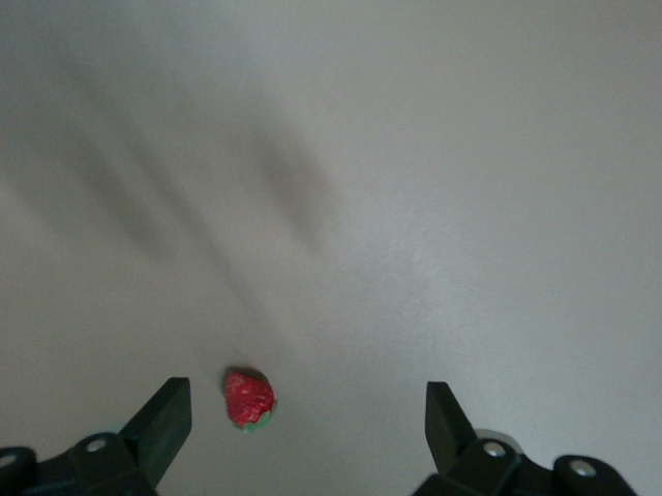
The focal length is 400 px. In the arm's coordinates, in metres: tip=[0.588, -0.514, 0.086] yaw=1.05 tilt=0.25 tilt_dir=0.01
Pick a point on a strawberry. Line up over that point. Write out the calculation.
Strawberry: pixel (250, 399)
Where the gripper would land: (298, 307)
Gap right in the image: about -0.032 m
Gap up in the image: about -0.052 m
Image right, in the arm's axes = (cos(yaw), sin(yaw)) = (cos(1.05), sin(1.05)) = (0.498, 0.867)
Image up, in the arm's axes = (-sin(yaw), cos(yaw)) = (-0.867, 0.498)
Move = gap right * image right + gap up * image up = -0.032 * (0.498, 0.867) + (-0.052) * (-0.867, 0.498) = (0.029, -0.054) m
New position = tip + move = (0.588, -0.514) + (0.029, -0.054) = (0.617, -0.568) m
Length of the move = sqrt(0.029^2 + (-0.054)^2) = 0.061 m
Lined up already (within 0.02 m)? 0.061 >= 0.02, so no
